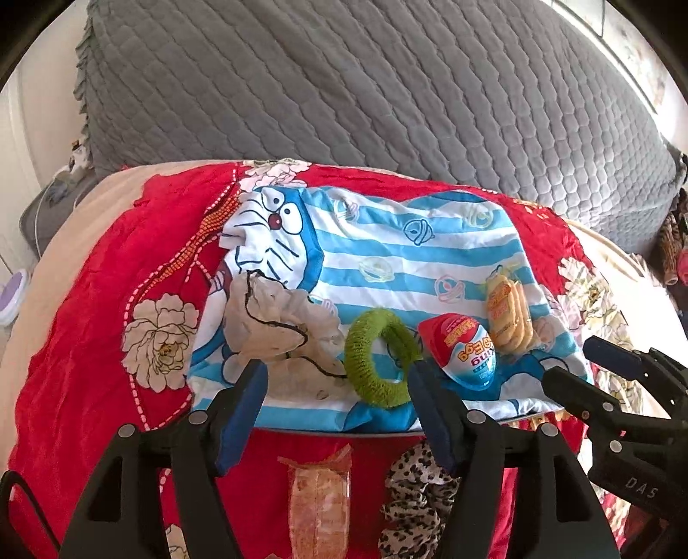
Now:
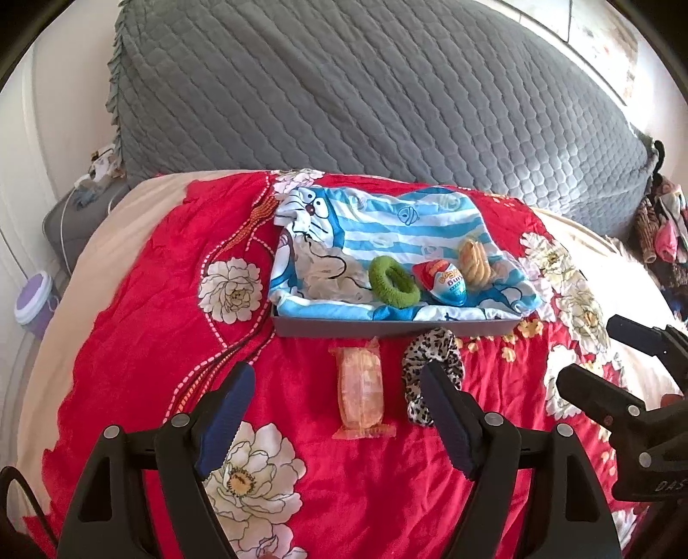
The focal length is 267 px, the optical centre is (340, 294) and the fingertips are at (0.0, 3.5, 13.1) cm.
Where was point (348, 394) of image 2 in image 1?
[297, 531]
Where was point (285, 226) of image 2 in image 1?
[228, 253]
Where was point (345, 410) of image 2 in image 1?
[293, 549]
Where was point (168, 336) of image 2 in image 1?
[89, 402]
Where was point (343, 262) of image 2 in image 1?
[300, 333]
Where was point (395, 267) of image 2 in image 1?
[394, 325]
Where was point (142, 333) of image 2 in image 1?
[66, 393]
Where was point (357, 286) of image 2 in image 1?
[320, 373]
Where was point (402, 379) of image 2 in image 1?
[380, 515]
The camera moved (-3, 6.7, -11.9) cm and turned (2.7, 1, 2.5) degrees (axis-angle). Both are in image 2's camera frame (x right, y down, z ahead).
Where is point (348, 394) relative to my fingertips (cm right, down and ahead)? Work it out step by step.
Match in image 1: (297, 531)
Lens distortion: too large to triangulate
Depth by eye ≈ 22.8 cm
Right of the camera ≈ 0.7 cm
Down from the camera ≈ 9.0 cm
From the fingertips = (right, down, depth) − fingertips = (0.7, 9.0, 22.8) − (0.0, 3.5, 13.1) = (0.7, 5.5, 9.7) cm
Between the fingers? no
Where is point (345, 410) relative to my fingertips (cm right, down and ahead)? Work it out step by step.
Match in image 1: (293, 549)
Lens distortion: too large to triangulate
Depth by eye ≈ 22.0 cm
Right of the camera ≈ 0.5 cm
Down from the camera ≈ 10.2 cm
From the fingertips = (right, down, depth) − fingertips = (0.5, 10.2, 22.0) − (0.0, 3.5, 13.1) = (0.5, 6.7, 8.9) cm
Between the fingers? no
